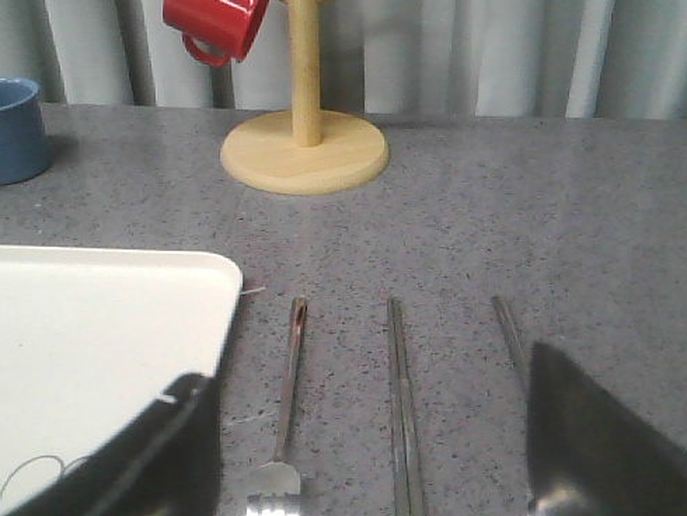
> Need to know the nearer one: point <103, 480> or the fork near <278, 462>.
Point <103, 480>, by the look of it.
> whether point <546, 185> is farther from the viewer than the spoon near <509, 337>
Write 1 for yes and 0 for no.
1
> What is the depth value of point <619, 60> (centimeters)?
66.4 cm or so.
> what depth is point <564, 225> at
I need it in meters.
0.523 m.
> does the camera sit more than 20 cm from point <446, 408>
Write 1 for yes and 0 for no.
1
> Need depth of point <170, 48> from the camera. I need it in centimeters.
I'd say 68.9 cm.
